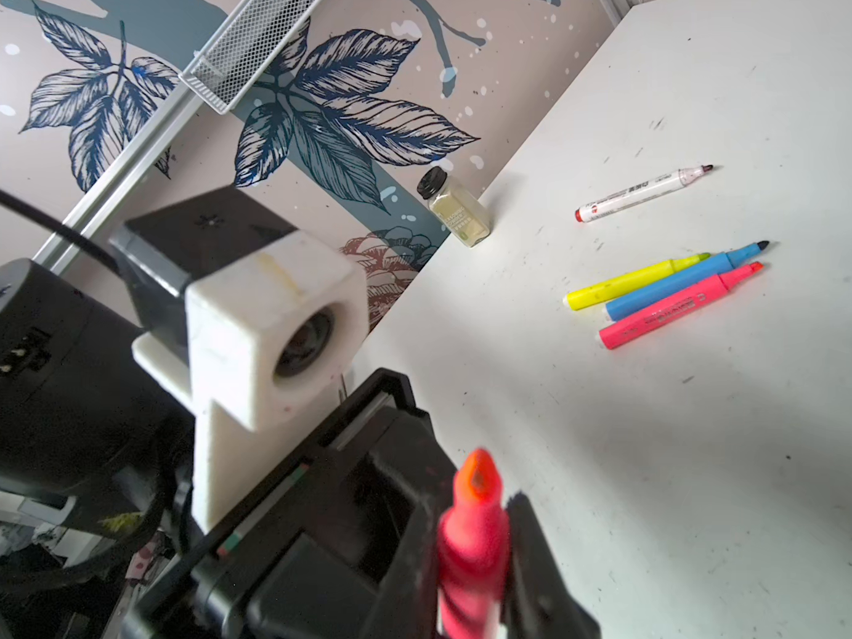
**If the white marker at (x=642, y=191) slid a bit leftward in the camera's view, would the room between it and the gripper become smaller or larger?**
smaller

**Moving the white marker at (x=642, y=191) away from the photo's centre by pushing: which side is the pusher on, right or left?**
left

